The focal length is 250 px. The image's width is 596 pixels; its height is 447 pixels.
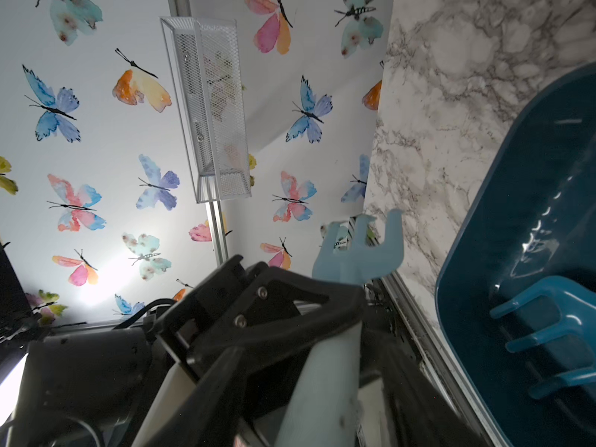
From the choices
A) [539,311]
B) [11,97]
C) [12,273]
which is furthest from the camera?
[12,273]

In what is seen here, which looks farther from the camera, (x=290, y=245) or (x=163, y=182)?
(x=290, y=245)

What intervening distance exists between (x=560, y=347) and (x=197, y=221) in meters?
0.713

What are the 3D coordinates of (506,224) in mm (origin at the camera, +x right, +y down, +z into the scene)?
(191, 1, 222)

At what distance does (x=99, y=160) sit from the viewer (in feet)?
1.992

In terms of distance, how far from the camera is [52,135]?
0.571m

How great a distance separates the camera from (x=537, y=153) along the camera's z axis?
0.181m

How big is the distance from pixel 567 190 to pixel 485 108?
121mm

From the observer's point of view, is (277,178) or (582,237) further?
(277,178)

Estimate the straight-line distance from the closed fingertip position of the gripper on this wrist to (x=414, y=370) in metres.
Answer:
0.034

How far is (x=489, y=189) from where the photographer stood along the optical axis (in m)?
0.200

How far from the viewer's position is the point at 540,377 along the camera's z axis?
21.7 cm

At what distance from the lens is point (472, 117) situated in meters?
0.286

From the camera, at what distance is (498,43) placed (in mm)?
247

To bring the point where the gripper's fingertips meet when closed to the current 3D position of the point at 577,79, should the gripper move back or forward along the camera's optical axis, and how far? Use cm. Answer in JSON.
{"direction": "forward", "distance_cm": 3.9}

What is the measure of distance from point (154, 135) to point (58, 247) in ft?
1.361

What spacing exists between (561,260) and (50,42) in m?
0.825

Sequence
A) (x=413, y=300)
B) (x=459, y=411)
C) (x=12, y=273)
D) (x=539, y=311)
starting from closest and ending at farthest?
(x=539, y=311), (x=459, y=411), (x=413, y=300), (x=12, y=273)

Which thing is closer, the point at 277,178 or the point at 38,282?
the point at 277,178

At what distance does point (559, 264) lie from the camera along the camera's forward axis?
203 millimetres

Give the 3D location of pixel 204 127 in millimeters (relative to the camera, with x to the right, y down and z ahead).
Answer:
(-196, -188, 529)

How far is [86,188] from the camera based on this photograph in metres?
0.635

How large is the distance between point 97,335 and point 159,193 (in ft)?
1.864

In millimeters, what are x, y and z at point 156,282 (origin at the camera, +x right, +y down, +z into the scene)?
(-432, 168, 780)

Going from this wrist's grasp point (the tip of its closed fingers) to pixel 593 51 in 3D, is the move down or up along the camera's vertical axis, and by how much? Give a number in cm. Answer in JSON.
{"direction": "up", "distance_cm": 16.8}

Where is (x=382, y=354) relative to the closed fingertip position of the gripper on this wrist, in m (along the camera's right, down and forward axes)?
(0.023, -0.005, -0.003)

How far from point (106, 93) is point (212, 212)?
315 millimetres
